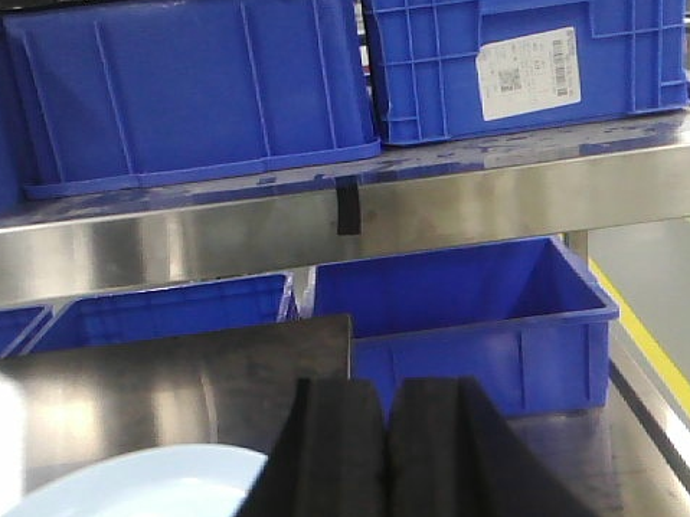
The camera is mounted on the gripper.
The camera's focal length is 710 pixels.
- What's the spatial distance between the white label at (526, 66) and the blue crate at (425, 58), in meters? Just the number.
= 0.100
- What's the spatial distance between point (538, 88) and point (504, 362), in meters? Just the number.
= 0.498
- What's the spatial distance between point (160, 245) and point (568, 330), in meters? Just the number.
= 0.698
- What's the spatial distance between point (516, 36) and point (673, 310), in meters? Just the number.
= 1.867
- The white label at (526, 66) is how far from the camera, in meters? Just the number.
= 0.692
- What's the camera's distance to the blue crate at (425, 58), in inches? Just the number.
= 27.1
